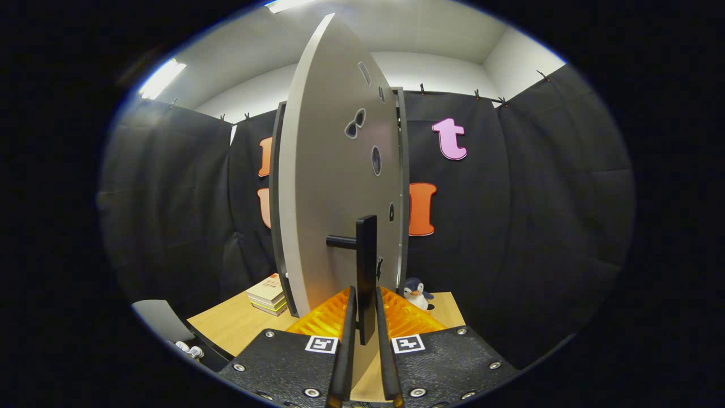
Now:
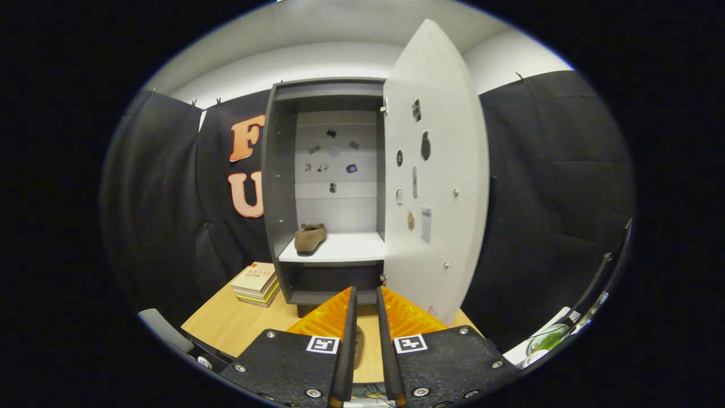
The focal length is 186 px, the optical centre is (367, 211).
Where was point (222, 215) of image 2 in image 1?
[252, 226]
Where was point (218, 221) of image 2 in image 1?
[248, 231]
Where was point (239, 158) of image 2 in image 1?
[267, 174]
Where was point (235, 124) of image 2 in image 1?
[263, 140]
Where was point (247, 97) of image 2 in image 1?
[271, 115]
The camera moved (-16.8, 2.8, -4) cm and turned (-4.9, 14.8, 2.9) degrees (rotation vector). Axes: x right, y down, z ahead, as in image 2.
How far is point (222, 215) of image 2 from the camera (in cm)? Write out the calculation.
Same point in image 1: (252, 226)
Lens distortion: too large to triangulate
Estimated depth ≈ 86.8 cm
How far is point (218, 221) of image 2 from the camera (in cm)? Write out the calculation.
Same point in image 1: (248, 231)
Lens distortion: too large to triangulate
Estimated depth ≈ 86.8 cm
